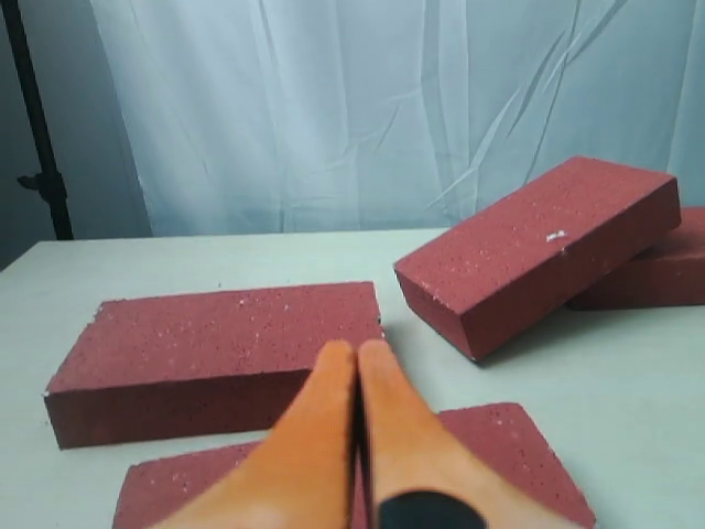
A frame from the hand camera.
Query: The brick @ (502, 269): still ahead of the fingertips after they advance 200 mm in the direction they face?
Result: yes
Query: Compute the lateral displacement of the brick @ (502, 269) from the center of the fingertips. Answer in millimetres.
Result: right by 126
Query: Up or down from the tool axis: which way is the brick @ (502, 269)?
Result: down
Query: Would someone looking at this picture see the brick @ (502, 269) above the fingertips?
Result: yes
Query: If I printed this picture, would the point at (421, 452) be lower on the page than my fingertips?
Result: yes
